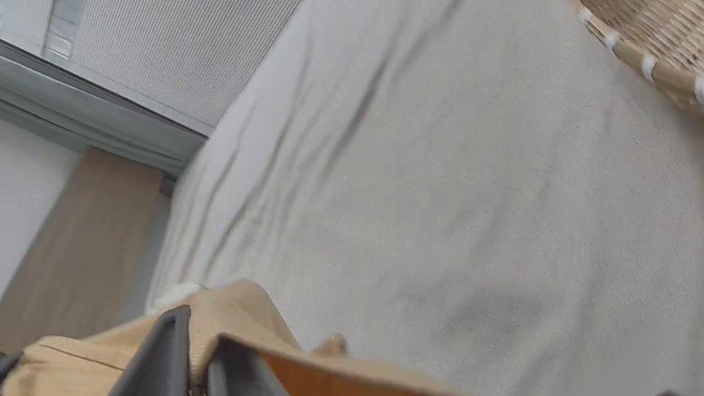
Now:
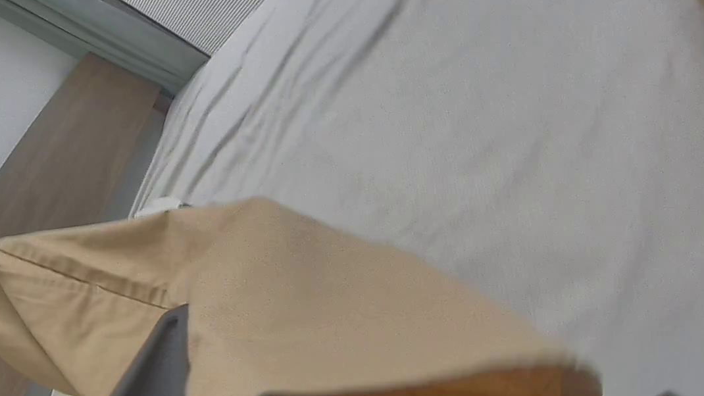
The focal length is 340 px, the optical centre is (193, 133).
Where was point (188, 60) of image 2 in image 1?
[186, 143]
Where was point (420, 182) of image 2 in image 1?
[408, 251]
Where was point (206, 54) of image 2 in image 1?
[202, 135]
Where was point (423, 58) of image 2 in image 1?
[398, 137]
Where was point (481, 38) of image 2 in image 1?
[444, 116]
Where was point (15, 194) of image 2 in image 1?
[34, 292]
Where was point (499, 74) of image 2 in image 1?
[462, 148]
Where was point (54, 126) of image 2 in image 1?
[65, 221]
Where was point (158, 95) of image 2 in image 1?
[162, 180]
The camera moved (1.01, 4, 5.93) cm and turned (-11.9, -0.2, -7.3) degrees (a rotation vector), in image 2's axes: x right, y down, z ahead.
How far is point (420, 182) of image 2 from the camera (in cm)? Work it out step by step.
Match in image 1: (408, 251)
Lens distortion: too large to triangulate
Estimated depth: about 25.9 cm
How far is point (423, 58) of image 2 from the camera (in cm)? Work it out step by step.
Match in image 1: (398, 137)
Lens distortion: too large to triangulate
Estimated depth: about 32.0 cm
